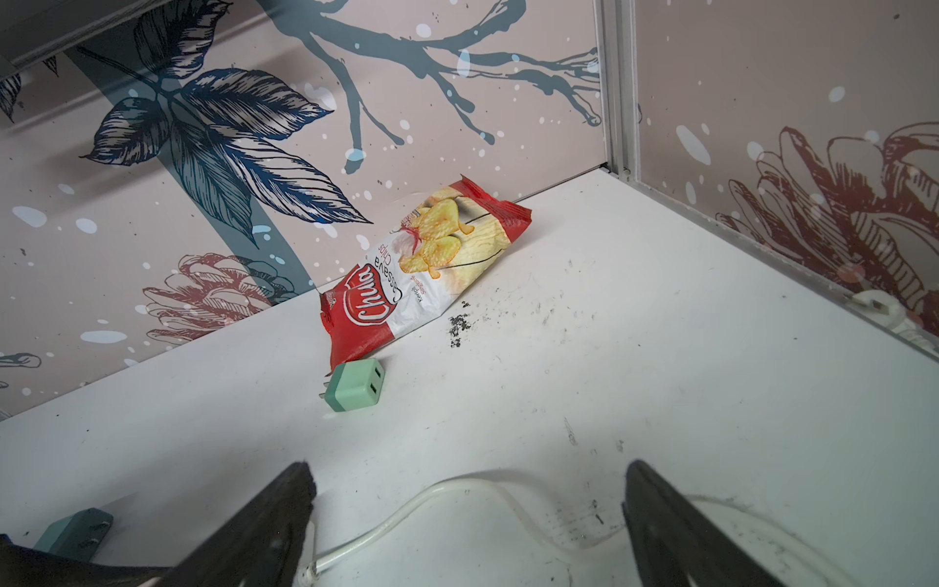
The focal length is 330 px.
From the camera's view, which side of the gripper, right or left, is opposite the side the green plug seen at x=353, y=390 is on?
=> Right.
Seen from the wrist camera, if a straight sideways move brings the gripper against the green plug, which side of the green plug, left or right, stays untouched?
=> Left.
